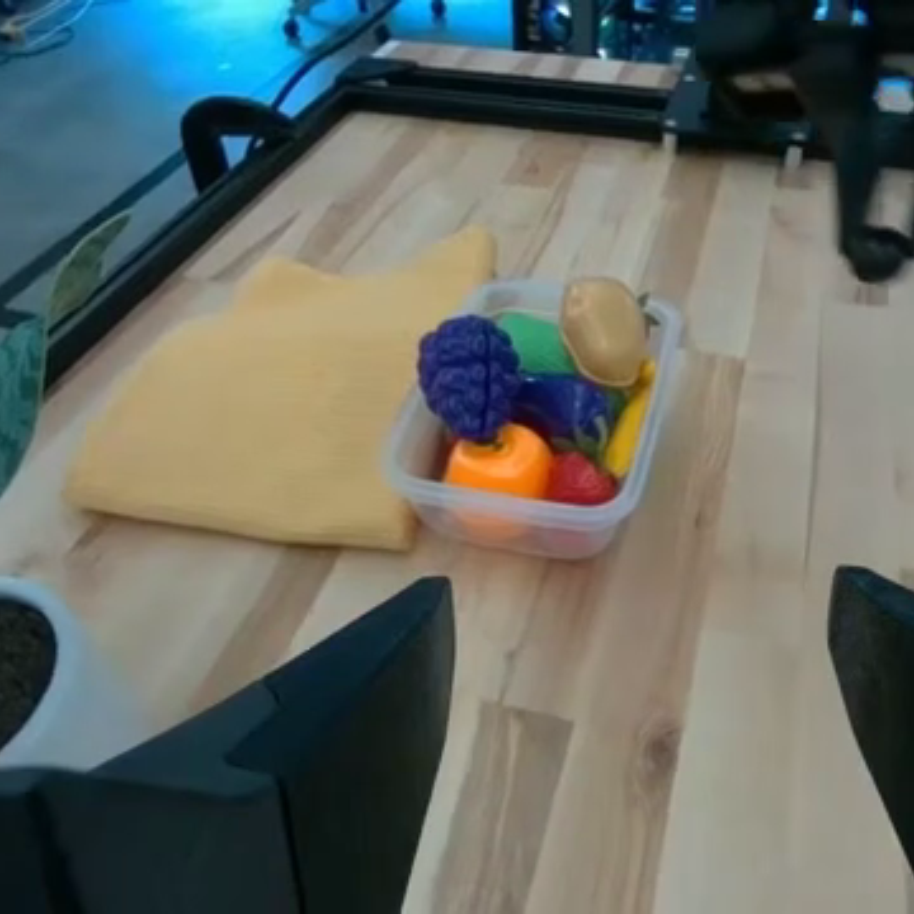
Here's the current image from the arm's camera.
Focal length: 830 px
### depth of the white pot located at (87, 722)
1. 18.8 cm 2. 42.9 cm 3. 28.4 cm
3

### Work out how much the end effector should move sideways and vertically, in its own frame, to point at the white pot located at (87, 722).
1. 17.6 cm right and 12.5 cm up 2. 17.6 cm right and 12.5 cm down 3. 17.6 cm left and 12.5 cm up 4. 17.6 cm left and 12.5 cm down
4

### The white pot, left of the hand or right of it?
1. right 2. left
2

